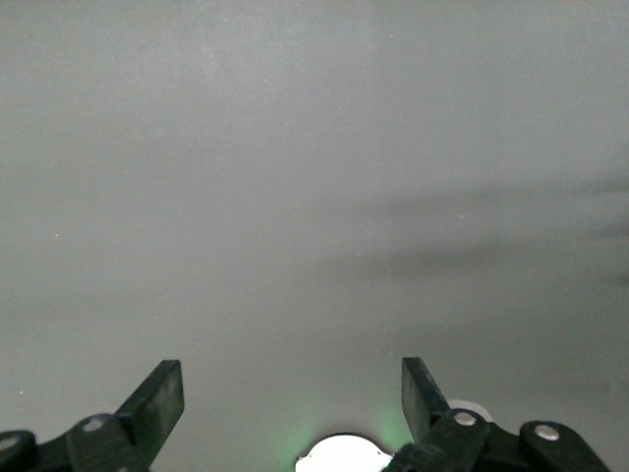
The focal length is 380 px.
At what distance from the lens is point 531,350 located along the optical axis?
0.60m

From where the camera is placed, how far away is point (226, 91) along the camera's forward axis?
0.50 m

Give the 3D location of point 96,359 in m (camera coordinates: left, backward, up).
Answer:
(0.379, -0.649, -0.205)

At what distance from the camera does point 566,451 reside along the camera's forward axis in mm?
91

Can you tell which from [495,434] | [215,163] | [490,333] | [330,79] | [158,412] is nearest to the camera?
[495,434]

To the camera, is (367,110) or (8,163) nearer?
(367,110)

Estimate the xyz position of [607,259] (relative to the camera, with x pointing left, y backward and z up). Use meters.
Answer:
(-0.422, -0.549, -0.027)

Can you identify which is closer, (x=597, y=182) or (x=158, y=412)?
(x=158, y=412)

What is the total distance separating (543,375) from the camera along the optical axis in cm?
61.8

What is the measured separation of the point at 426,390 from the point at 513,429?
0.67 metres

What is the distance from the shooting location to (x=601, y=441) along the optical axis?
0.66m

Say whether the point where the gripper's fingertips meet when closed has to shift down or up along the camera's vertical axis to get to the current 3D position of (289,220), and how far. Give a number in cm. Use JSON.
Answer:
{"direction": "up", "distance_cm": 9.0}

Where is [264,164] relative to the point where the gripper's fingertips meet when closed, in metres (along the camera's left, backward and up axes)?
(0.063, -0.363, 0.167)

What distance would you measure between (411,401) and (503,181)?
1.525 ft

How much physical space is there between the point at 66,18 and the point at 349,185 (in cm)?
41.9

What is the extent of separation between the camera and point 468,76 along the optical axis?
479mm

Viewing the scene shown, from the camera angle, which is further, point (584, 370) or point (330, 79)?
point (584, 370)

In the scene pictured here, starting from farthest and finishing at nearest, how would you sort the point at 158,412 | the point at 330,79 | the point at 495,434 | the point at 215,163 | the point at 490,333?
the point at 490,333 → the point at 215,163 → the point at 330,79 → the point at 158,412 → the point at 495,434

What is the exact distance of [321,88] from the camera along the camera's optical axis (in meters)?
0.49

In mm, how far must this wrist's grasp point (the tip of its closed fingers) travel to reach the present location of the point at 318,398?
533

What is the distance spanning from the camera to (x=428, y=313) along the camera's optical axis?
0.59 metres

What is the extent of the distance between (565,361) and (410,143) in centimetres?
43.7

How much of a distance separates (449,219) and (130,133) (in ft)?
1.51

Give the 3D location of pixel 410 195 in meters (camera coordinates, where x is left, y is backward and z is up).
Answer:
(-0.129, -0.531, 0.063)

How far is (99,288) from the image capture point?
60.3cm

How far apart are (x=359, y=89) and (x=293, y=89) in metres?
0.09

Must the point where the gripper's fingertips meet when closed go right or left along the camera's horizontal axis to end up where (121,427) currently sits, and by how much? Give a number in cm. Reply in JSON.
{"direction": "left", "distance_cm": 4.7}
